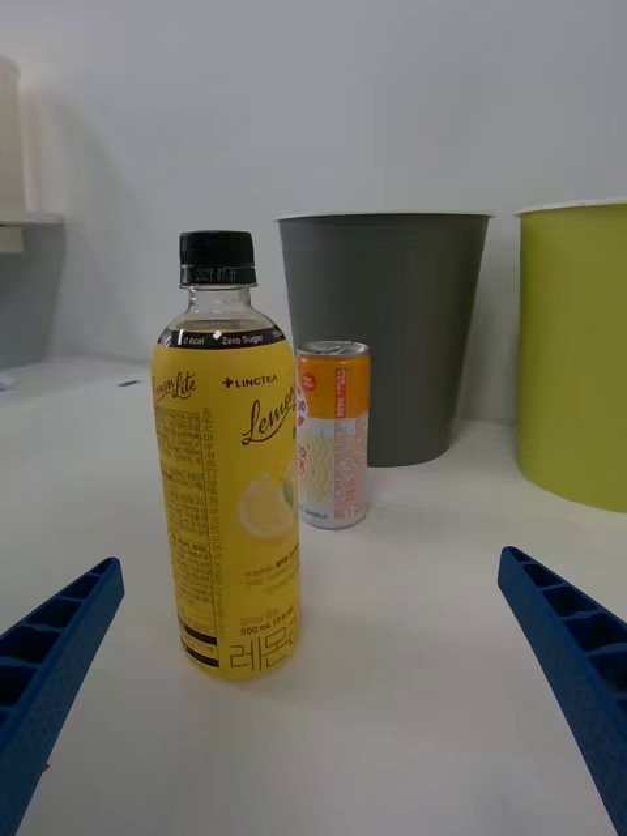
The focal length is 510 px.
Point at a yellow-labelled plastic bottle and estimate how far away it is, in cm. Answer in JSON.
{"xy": [235, 470], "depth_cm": 21.2}
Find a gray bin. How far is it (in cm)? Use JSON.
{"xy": [384, 328], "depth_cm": 44.3}
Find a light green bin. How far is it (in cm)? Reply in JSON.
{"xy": [578, 354], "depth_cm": 38.9}
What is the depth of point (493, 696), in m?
0.240
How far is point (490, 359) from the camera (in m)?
0.602
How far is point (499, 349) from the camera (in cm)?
59.3
